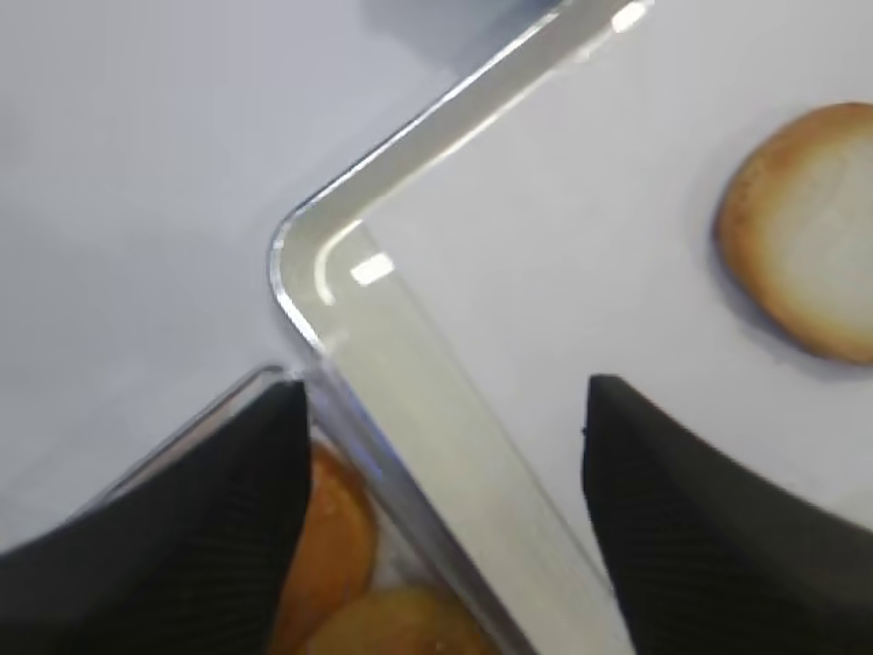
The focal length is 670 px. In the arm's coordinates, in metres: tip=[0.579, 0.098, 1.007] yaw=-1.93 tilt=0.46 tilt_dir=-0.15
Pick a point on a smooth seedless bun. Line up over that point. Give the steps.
Smooth seedless bun: at (795, 219)
Where the gripper would land: (476, 390)
Error right in the picture ≈ 0.122 m
Error up in the picture ≈ 0.065 m
Picture right, in the arm's axes = (cos(yaw), sin(yaw)) = (cos(-1.93), sin(-1.93)) = (-0.352, -0.936)
Picture up, in the arm's axes = (-sin(yaw), cos(yaw)) = (0.936, -0.352)
Move = error right × picture right + error up × picture up = 0.122 × (-0.352, -0.936) + 0.065 × (0.936, -0.352) = (0.018, -0.137) m
New position = tip + move = (0.579, 0.098) + (0.018, -0.137) = (0.597, -0.039) m
Length of the move = √(0.018² + (-0.137)²) = 0.138 m
Lined up before moving (within 0.02 m)? 0.138 ≥ 0.02, so no
